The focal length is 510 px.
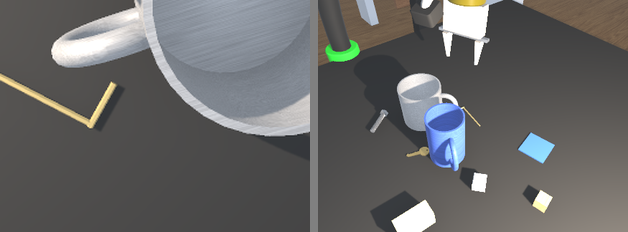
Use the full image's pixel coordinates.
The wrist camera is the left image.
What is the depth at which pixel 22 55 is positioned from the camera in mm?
247

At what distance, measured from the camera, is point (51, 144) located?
10.28 inches

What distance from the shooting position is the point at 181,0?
0.241m

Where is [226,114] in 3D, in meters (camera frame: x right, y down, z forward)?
(0.024, 0.000, 0.173)

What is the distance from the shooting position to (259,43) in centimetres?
25.0

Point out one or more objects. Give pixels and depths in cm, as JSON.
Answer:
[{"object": "hex key", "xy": [46, 99], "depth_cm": 25.1}, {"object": "mug", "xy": [268, 4], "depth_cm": 24.4}]

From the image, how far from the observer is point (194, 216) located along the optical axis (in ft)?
0.915

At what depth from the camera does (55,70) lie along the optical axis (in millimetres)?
250

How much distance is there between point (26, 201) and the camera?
0.269 meters

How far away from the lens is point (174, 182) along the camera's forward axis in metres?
0.272
